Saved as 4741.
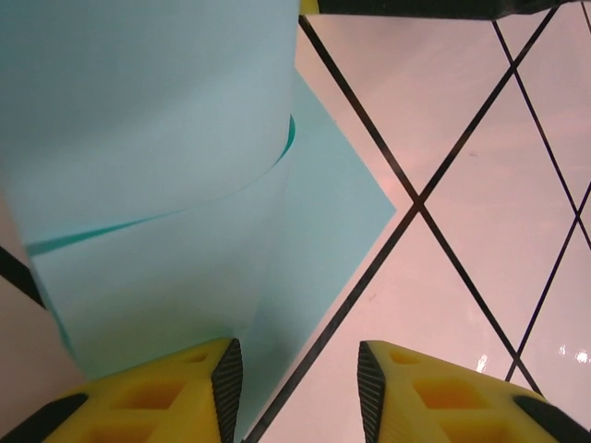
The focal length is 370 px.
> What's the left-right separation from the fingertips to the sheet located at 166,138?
Left 3.1 centimetres
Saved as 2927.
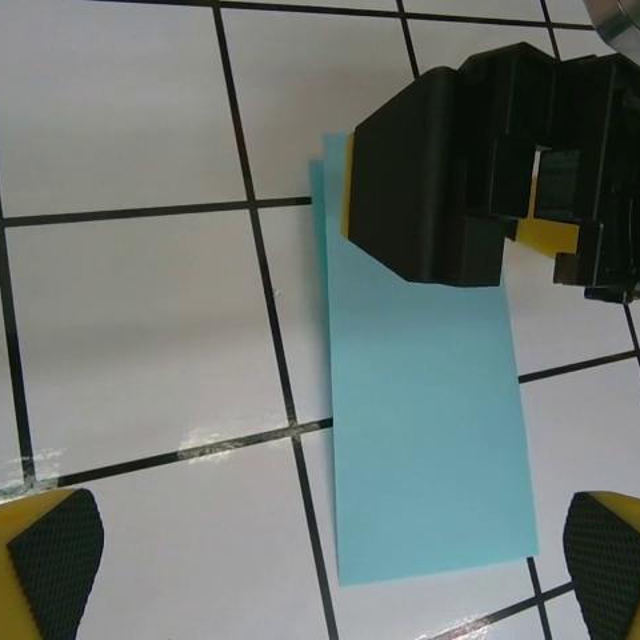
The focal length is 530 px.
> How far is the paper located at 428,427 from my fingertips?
15.4 centimetres
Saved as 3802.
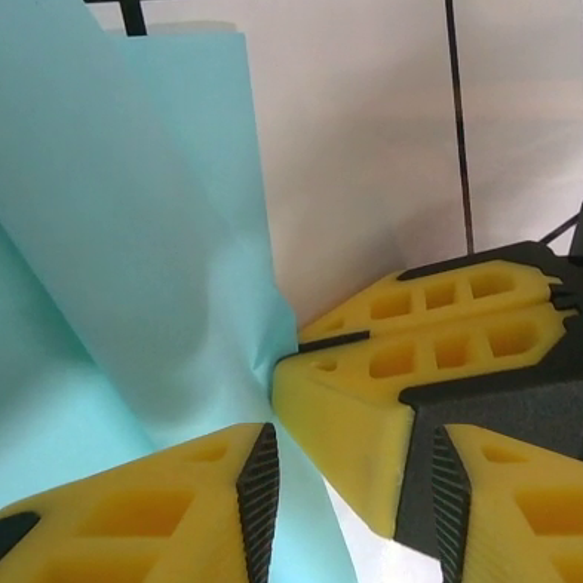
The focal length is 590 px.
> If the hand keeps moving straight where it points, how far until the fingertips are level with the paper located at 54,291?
1.4 centimetres
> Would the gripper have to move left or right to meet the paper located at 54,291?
Left
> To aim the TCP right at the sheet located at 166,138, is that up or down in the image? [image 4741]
Up
